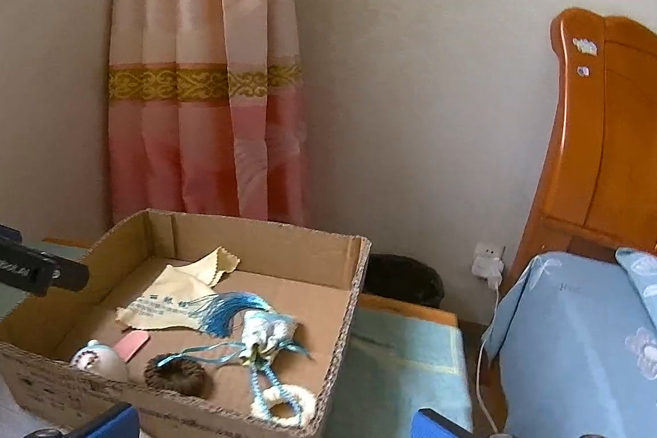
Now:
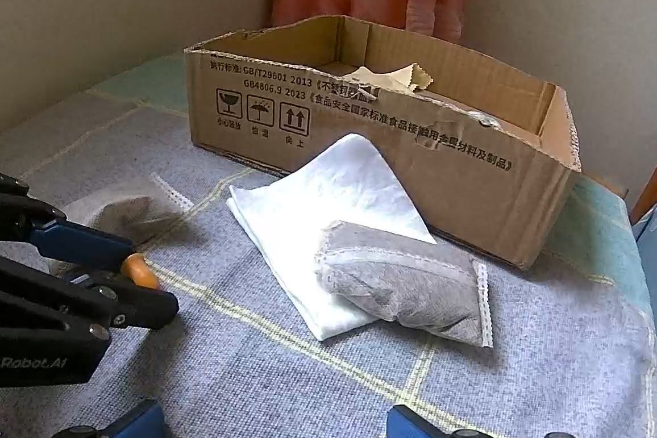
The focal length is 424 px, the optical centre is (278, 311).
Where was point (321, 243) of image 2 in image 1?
out of view
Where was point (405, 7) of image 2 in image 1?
[232, 146]
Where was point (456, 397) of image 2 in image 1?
out of view
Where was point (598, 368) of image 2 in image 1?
out of view
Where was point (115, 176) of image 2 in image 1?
out of view
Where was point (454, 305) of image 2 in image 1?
out of view
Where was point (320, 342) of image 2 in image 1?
out of view
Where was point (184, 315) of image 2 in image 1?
out of view
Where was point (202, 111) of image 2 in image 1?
[14, 386]
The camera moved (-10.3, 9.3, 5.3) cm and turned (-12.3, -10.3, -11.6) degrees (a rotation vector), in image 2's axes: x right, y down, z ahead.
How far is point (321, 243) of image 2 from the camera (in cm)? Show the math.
Same point in image 1: out of view, so can't triangulate
Estimated depth ≈ 21.0 cm
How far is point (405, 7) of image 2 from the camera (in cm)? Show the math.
Same point in image 1: (232, 146)
Lens distortion: too large to triangulate
Estimated depth ≈ 55.2 cm
